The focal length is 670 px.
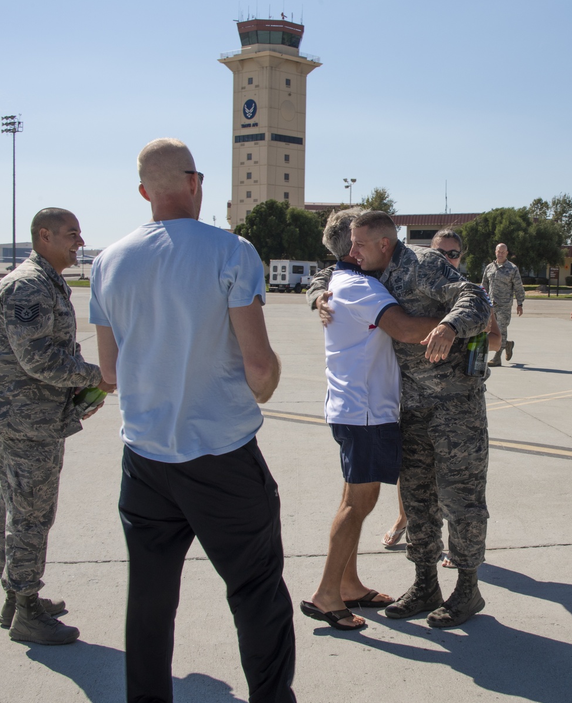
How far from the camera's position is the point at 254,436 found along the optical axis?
90.8 inches

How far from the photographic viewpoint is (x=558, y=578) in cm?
362

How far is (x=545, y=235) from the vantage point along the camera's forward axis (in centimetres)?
5352

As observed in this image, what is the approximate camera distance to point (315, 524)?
14.2 feet

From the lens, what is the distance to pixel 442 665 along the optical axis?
284cm

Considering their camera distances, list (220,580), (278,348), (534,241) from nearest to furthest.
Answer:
(220,580)
(278,348)
(534,241)

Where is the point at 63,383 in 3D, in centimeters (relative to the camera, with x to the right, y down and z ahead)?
(-99, 14, 301)

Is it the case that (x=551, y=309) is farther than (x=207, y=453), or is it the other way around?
(x=551, y=309)

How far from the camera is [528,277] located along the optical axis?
202ft

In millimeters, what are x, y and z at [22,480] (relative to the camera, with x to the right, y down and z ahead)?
(-1177, 575, 3009)

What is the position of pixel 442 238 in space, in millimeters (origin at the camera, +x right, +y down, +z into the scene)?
(1288, -931, 5531)

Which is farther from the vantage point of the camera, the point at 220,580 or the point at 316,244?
the point at 316,244

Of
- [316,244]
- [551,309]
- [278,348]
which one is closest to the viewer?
[278,348]

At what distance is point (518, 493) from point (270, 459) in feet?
6.61

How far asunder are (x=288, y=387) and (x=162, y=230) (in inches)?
279

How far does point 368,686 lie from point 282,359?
9.49m

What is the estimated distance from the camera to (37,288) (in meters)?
2.96

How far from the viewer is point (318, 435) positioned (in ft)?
21.5

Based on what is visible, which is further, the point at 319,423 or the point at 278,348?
the point at 278,348

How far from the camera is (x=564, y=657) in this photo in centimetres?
288

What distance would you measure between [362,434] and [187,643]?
4.00ft

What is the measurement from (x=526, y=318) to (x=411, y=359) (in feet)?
67.3

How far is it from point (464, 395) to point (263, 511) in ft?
4.49
